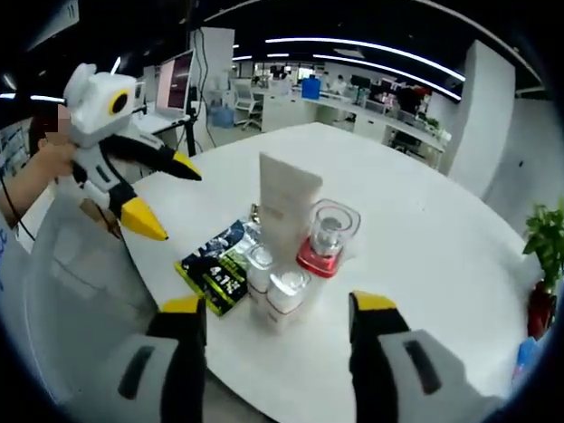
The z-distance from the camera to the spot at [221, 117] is 121.9 in.
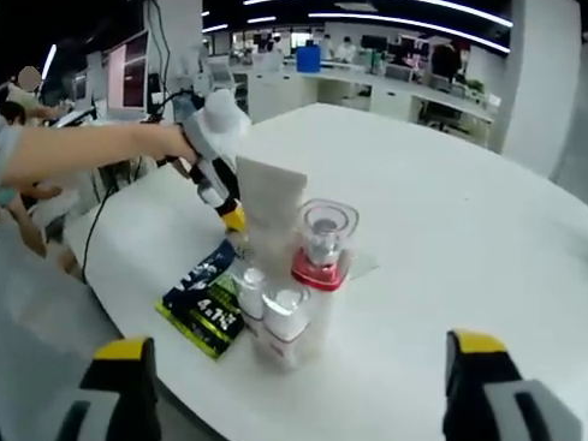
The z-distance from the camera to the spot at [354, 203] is 17.9 in.
